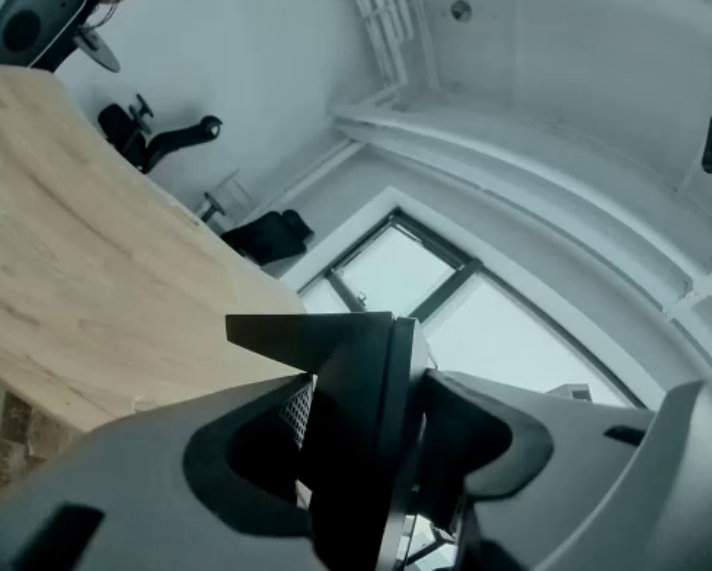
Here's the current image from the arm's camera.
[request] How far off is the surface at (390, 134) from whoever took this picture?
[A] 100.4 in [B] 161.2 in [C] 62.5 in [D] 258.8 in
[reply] C
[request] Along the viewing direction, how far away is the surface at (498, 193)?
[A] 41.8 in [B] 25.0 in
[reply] A
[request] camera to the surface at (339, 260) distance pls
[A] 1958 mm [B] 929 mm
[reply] A
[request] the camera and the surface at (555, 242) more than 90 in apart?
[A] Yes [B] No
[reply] B
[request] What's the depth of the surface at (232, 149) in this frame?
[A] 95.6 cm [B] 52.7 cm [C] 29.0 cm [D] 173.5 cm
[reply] D
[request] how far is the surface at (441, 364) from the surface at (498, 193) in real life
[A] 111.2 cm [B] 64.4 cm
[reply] A
